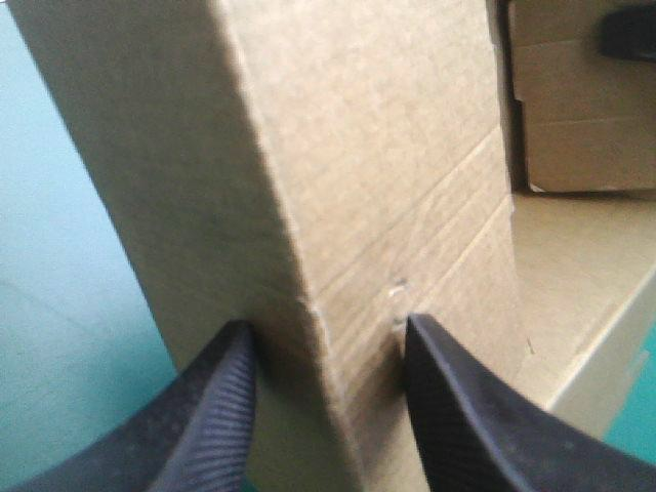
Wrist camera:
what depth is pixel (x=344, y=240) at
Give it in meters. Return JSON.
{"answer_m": 0.105}
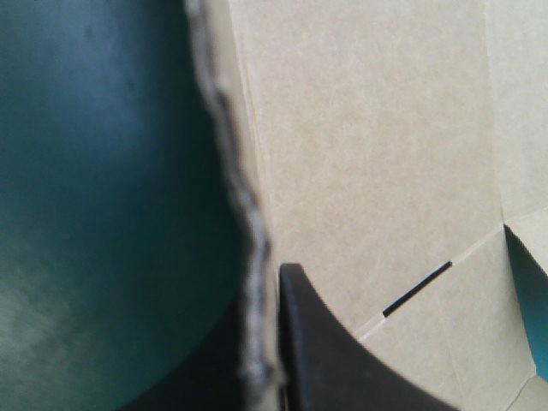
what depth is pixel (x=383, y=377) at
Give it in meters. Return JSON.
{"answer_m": 0.066}
